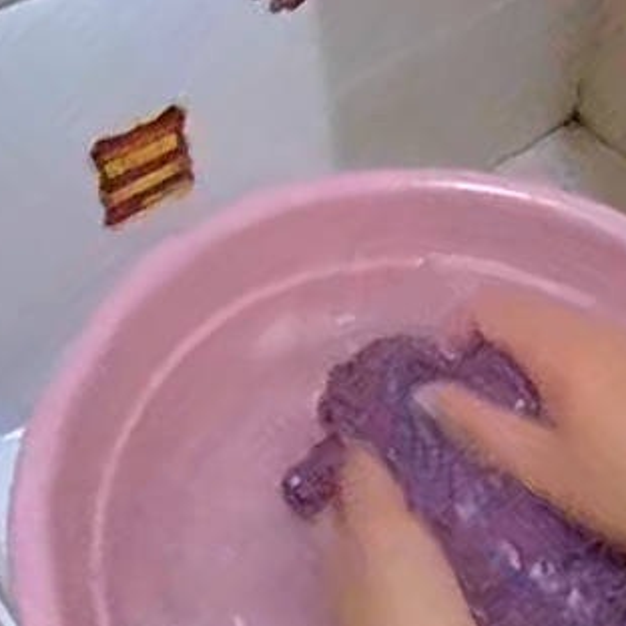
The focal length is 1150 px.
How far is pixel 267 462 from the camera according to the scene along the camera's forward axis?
0.612 m

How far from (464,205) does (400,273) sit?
0.171 feet

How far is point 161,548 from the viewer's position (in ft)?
1.881

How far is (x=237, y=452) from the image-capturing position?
2.003 feet

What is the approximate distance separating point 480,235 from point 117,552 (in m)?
0.256

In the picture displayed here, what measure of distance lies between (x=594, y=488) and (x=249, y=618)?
215 mm

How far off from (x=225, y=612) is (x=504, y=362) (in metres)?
0.203

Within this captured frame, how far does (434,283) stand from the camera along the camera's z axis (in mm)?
641

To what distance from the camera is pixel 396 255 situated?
639 mm

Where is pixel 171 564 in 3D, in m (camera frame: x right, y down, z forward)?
(-0.070, 0.124, 0.571)

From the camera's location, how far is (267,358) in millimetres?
627

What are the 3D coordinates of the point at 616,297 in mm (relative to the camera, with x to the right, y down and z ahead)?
(165, -8, 615)

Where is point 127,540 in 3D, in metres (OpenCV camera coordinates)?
(-0.091, 0.112, 0.569)

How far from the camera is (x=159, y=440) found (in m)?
0.596

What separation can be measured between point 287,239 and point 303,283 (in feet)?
0.085

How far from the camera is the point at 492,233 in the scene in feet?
2.063

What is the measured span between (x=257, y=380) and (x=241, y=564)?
100 mm

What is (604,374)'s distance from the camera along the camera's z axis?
450 mm
